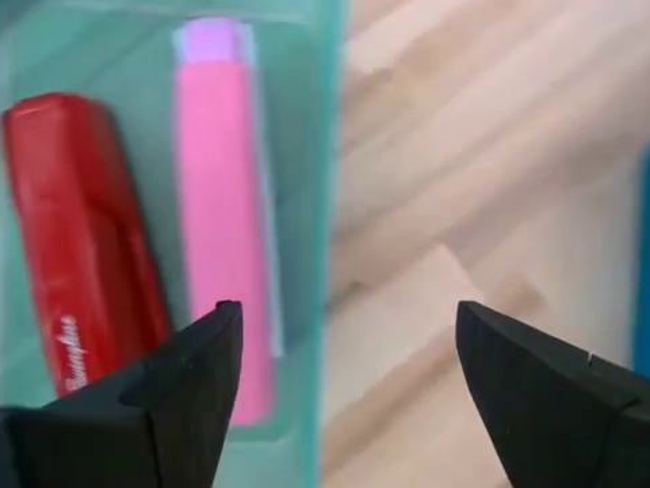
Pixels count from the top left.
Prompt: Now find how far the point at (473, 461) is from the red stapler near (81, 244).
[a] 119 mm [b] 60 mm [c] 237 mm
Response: c

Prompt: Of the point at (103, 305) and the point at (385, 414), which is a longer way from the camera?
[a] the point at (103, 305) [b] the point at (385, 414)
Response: b

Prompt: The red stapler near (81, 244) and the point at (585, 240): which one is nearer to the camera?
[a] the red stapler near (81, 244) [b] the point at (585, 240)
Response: a

